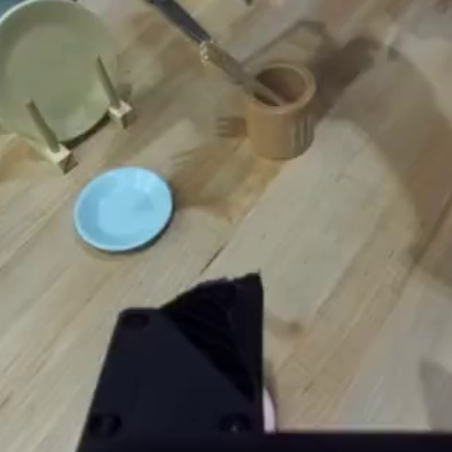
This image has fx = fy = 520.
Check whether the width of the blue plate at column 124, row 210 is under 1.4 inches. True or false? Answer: False
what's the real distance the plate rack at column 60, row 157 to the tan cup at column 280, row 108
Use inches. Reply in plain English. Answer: The actual distance between the plate rack at column 60, row 157 and the tan cup at column 280, row 108 is close to 7.5 inches.
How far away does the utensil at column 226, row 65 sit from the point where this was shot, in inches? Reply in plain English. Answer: The picture puts the utensil at column 226, row 65 at a depth of 15.9 inches.
